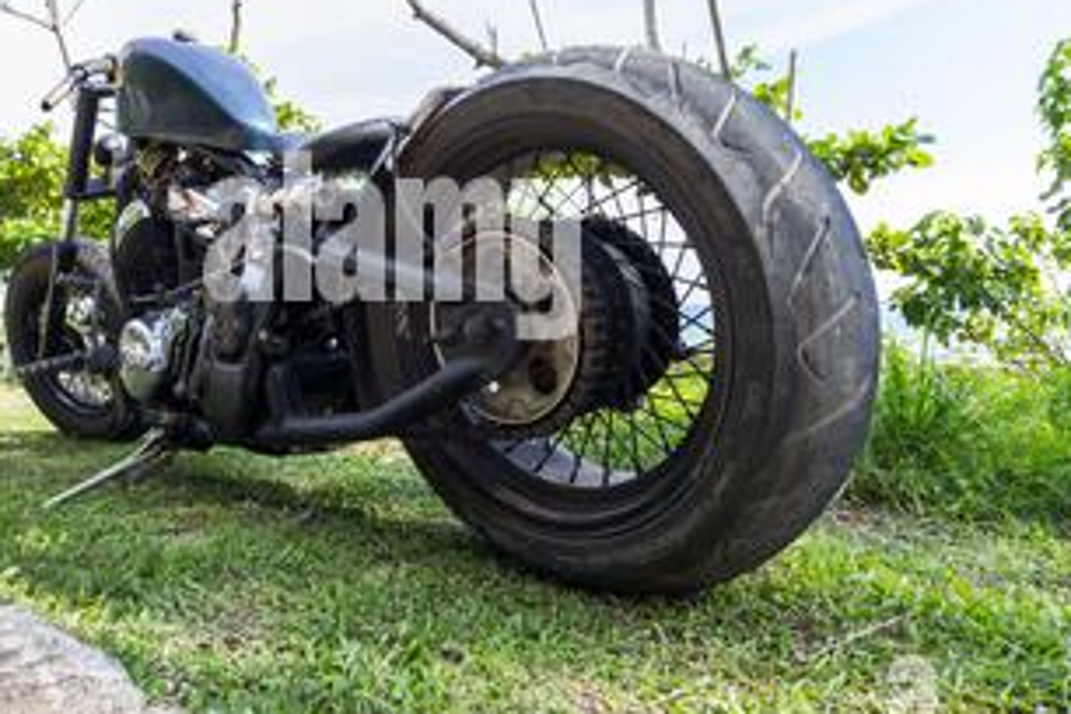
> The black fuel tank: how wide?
roughly 0.8 feet
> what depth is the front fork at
roughly 9.1 feet
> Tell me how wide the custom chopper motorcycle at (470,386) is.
roughly 2.4 feet
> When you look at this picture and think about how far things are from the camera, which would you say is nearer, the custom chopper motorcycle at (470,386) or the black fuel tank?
the custom chopper motorcycle
